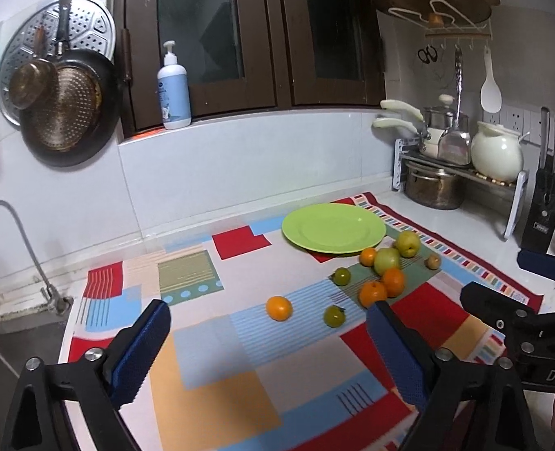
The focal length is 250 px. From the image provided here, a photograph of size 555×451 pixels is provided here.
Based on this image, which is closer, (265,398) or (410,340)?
(410,340)

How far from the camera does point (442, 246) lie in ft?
1.451

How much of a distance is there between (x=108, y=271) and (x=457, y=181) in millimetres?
883

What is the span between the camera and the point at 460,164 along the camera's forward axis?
50.9cm

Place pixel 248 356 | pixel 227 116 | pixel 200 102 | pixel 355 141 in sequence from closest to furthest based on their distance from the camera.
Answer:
pixel 248 356
pixel 200 102
pixel 227 116
pixel 355 141

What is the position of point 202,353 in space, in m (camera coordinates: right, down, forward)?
(-0.094, 0.162, 0.278)

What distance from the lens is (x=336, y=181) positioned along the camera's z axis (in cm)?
65.7

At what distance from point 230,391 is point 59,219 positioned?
0.475 meters

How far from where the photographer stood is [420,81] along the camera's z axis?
0.603 m

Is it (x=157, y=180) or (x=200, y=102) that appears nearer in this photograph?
(x=157, y=180)

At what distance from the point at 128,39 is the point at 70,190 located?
34.4 cm

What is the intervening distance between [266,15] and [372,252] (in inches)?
23.71

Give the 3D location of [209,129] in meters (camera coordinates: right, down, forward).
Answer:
(-0.135, -0.194, 0.467)

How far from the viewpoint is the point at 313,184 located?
62.8 cm

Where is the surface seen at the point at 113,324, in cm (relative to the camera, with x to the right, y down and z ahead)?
(-26.3, 15.8, 31.7)

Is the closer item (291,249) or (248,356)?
(248,356)

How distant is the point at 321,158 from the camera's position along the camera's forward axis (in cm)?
61.0

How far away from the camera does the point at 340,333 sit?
296 millimetres

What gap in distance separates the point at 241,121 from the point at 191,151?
120 mm

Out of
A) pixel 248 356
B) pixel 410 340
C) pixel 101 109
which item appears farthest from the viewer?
pixel 101 109

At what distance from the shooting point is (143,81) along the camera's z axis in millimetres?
418

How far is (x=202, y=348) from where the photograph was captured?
286 mm

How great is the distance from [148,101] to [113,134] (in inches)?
4.57
